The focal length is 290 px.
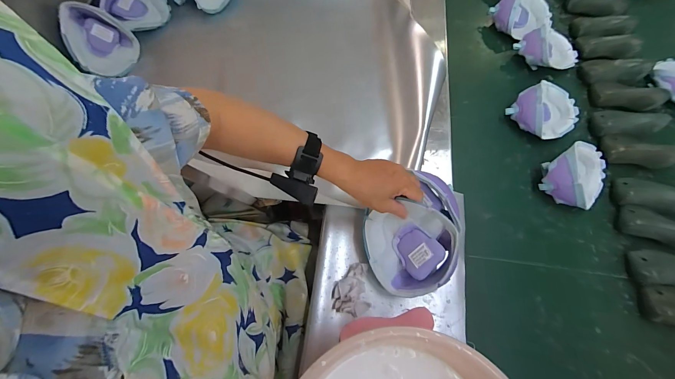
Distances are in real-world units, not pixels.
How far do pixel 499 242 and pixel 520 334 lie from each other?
16.1 cm

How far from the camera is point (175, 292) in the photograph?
223mm

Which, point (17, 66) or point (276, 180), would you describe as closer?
point (17, 66)

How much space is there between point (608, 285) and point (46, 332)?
0.761 meters

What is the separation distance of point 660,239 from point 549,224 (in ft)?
0.646

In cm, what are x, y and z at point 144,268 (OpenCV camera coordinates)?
(-13.1, 5.3, 19.8)

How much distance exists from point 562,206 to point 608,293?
16.9cm

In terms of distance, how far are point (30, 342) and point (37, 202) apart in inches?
3.25

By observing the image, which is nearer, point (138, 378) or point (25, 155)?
point (25, 155)

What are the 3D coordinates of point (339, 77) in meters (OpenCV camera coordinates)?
(0.004, -0.270, 0.707)

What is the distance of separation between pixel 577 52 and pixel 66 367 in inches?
40.53

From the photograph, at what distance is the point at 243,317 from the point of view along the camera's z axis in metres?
0.304

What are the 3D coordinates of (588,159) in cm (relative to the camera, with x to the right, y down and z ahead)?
(51.4, -6.2, 60.0)

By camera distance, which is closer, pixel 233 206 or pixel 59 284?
pixel 59 284

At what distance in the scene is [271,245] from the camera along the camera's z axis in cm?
51.8

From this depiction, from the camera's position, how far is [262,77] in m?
0.731

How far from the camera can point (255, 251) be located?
0.497 metres

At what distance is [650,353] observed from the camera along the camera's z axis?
49.4cm

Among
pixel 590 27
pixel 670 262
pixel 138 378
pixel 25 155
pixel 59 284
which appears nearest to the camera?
pixel 25 155

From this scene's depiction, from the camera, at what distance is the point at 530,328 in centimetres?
51.8

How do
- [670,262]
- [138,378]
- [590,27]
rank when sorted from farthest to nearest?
[590,27]
[670,262]
[138,378]

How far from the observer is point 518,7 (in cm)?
74.0

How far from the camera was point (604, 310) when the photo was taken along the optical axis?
0.518 meters
